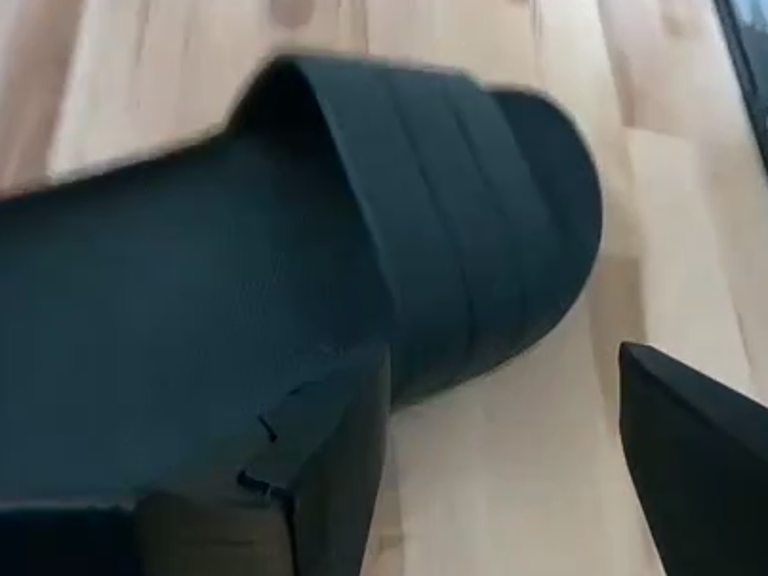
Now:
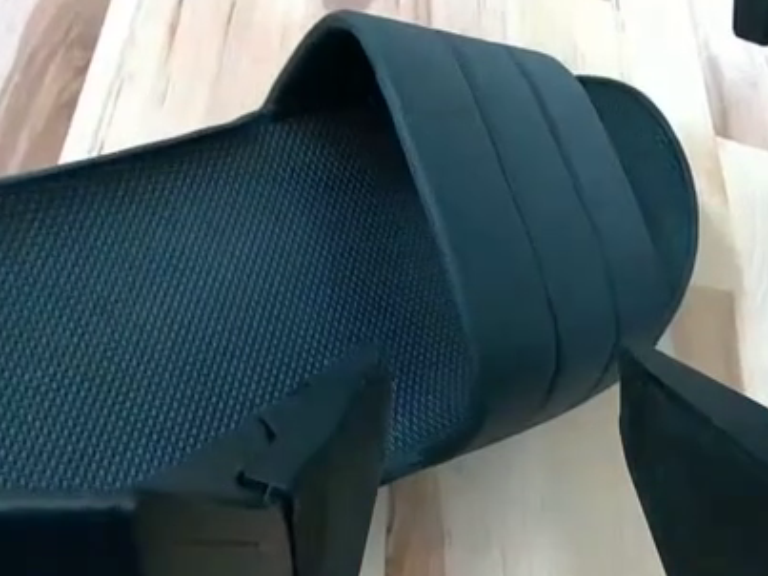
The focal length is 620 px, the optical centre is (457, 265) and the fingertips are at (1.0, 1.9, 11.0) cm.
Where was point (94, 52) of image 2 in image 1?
[69, 71]
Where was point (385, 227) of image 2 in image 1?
[334, 228]
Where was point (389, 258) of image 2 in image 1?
[340, 254]
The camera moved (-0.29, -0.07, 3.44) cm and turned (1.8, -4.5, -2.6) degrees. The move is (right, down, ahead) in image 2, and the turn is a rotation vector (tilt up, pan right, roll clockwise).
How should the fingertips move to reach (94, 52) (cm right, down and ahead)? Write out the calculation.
Match in image 1: (69, 71)
Lens distortion: small
With the camera's turn undone = (69, 71) rotated by (-1.8, 4.5, 2.6) degrees = (145, 85)
Disparity in x = 145 - 94 = 51 px
Pixels from centre = 145 - 457 = -312 px
Depth = (focal length * move right - pixels from centre * move ahead) / disparity = (620 * (-0.29) - (-312) * 3.44) / 51 = (-179.8 - (-1073.28)) / 51 = 893.48 / 51 = 17.5 cm
Right of the camera ~ -10.4 cm
Down from the camera ~ -6.1 cm
Offset = (right, down, depth) - fingertips = (-10.4, -6.1, 17.5) - (1.0, 1.9, 11.0) = (-11.4, -8.0, 6.5) cm
If I closed now, would that point be between the fingertips? no
